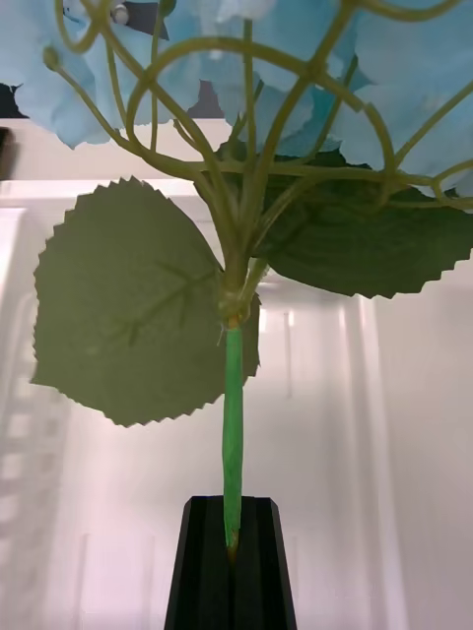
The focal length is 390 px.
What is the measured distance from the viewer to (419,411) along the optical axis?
0.33 meters

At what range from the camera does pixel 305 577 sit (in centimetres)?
28.4

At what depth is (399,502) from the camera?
308 mm

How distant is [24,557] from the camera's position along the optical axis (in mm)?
263

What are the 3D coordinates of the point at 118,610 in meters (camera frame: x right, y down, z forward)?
(-0.084, 0.215, 0.276)

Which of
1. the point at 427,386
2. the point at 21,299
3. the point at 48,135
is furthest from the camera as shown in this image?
the point at 48,135

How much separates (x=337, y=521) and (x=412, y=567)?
0.223 feet

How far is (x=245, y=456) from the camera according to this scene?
0.31 meters

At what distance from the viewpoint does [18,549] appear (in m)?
0.26

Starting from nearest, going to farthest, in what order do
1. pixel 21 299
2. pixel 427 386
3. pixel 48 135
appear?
pixel 21 299 < pixel 427 386 < pixel 48 135

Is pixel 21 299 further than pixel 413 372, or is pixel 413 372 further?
pixel 413 372

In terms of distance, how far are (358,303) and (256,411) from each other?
0.12 meters

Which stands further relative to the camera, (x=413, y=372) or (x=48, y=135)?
(x=48, y=135)

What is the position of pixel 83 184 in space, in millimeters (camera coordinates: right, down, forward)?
(-102, -89, 261)

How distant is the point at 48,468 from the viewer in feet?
0.96

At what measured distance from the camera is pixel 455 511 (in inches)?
12.03

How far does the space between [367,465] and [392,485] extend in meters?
0.02

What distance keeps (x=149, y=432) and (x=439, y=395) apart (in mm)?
251

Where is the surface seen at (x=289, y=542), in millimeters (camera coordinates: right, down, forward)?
(41, 172, 289)

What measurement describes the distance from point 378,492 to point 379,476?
0.01 m

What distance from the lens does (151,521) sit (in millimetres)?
295

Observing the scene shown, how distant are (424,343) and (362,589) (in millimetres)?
205

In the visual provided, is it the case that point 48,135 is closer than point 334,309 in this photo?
No
